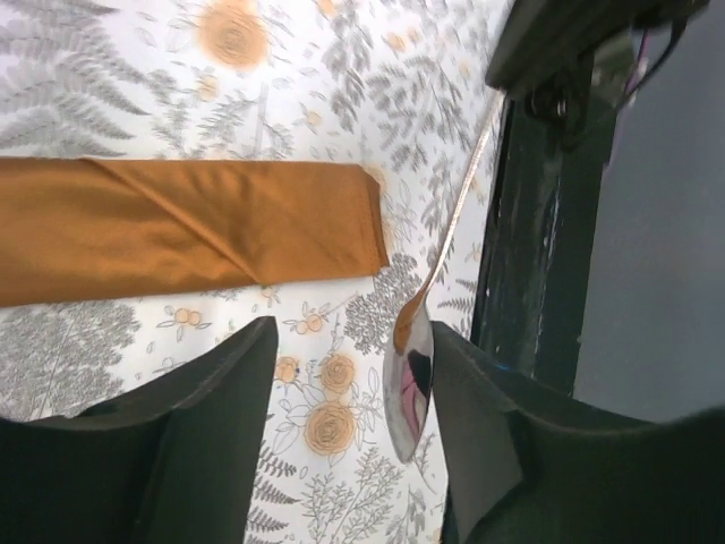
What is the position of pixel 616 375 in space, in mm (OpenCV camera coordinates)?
(270, 102, 451)

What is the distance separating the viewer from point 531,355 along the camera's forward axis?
1.335 ft

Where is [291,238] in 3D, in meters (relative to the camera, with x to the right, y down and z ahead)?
(-0.042, -0.026, 0.303)

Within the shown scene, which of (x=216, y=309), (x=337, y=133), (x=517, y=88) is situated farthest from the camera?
(x=337, y=133)

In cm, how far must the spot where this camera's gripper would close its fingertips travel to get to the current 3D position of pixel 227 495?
6.6

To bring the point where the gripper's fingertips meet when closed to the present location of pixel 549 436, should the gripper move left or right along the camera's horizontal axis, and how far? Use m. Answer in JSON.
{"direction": "right", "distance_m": 0.027}

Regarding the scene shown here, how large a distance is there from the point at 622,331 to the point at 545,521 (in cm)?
46.6

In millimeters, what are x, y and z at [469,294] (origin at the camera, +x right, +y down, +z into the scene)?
(100, 15, 382)

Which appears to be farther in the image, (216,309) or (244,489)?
(216,309)

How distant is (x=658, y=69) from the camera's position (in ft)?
1.595

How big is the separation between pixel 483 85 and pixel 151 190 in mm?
293

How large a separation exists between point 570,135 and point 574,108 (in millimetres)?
26

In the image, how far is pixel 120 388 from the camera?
27.8 centimetres

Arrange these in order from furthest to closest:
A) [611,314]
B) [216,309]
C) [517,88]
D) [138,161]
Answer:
1. [611,314]
2. [216,309]
3. [138,161]
4. [517,88]

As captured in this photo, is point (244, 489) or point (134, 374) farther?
point (134, 374)

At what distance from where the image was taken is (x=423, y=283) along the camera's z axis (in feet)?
1.196

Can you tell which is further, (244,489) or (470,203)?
(470,203)

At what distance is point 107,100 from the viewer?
27.8cm

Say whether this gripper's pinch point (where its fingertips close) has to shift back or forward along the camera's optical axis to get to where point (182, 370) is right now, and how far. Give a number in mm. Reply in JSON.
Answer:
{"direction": "back", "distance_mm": 52}

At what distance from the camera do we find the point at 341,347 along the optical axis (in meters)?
0.336

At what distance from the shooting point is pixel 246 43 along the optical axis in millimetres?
313

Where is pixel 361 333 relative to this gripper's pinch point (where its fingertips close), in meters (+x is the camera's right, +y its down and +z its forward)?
(0.008, 0.026, 0.193)

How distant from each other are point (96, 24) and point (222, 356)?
27.9cm

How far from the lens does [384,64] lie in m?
0.355

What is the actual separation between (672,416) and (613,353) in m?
0.121

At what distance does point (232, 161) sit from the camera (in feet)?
0.962

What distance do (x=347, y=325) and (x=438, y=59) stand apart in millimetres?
238
